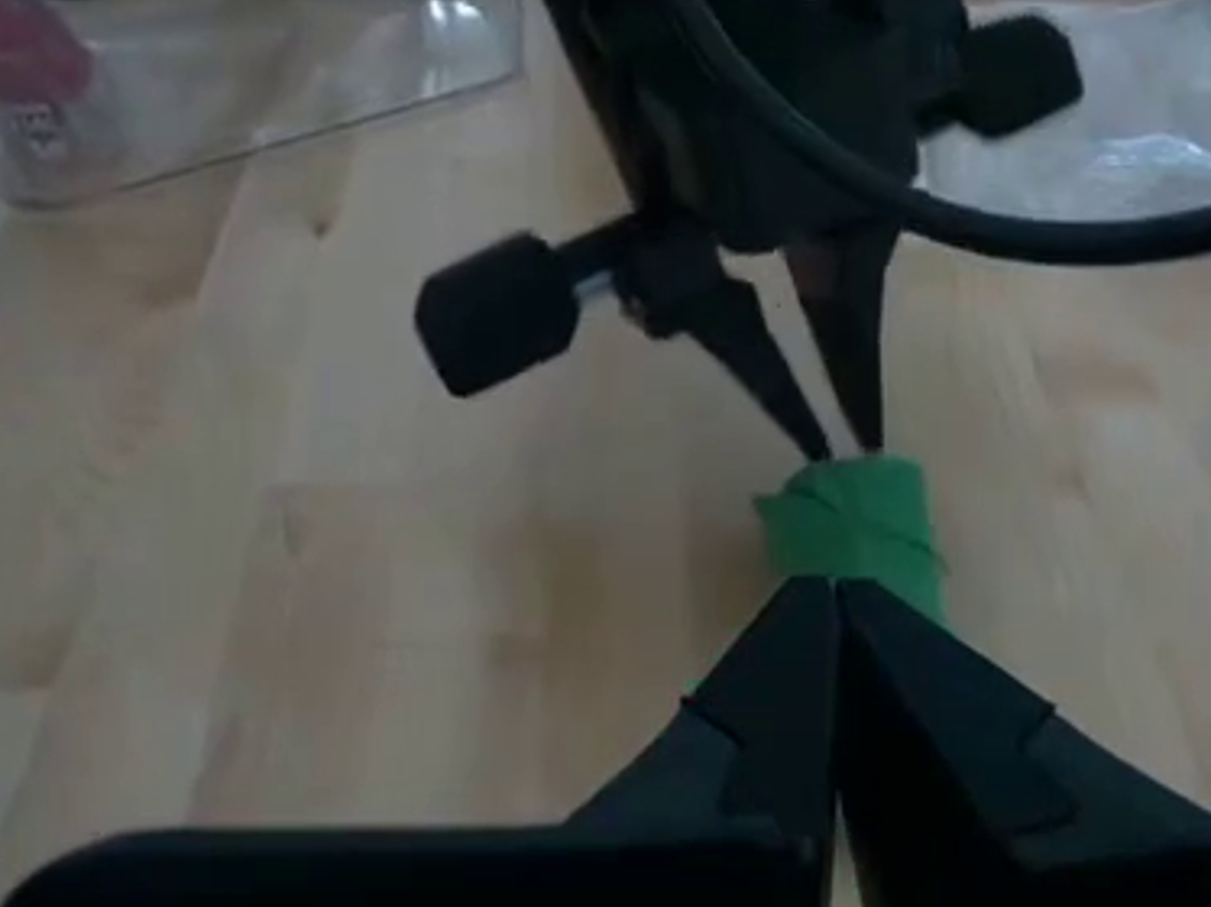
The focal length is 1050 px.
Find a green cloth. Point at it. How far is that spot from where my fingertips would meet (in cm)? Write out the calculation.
Where the fingertips would meet: at (833, 619), depth: about 10.9 cm
Green cloth: at (846, 516), depth: about 27.1 cm
Forward = object depth - fingertip depth = 27.1 - 10.9 = 16.2 cm
Right of the fingertips: about 1.9 cm
Down from the fingertips: about 0.1 cm
Total distance = sqrt(forward^2 + right^2 + down^2) = sqrt(16.2^2 + 1.9^2 + 0.1^2) = 16.3 cm
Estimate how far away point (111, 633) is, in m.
0.29
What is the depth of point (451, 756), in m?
0.27
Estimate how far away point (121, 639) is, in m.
0.28
